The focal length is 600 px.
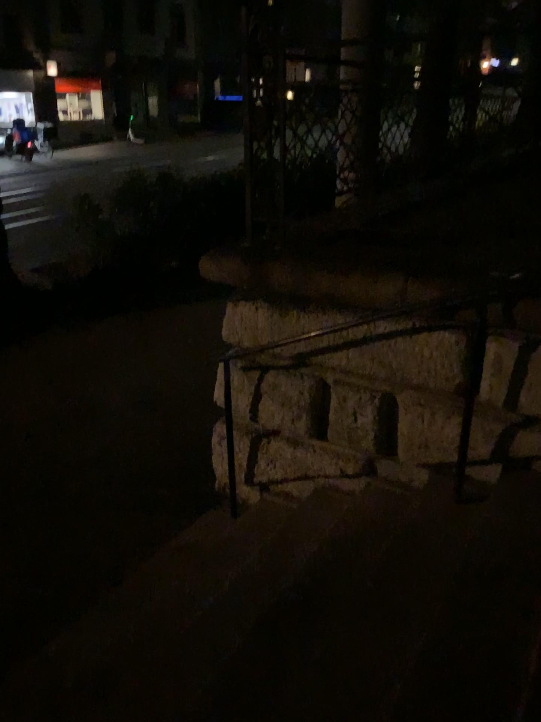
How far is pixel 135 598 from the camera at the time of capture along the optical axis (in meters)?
2.98

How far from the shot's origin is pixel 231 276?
328cm

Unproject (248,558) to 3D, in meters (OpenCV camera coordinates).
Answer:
(-0.11, 1.02, 2.98)

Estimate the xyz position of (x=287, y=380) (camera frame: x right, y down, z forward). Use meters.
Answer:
(0.10, 0.16, 3.37)

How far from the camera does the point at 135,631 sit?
8.81ft

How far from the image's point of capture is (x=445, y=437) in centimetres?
299

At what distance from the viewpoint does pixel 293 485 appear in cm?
356

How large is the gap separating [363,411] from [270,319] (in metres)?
0.72

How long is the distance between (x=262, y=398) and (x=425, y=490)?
105 centimetres

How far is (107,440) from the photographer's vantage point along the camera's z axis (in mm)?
4461

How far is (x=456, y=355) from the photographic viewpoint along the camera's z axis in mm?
2816

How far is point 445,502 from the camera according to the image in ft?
9.43

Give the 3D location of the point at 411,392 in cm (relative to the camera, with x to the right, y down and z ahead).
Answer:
(71, 20, 300)

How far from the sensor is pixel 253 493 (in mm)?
3756
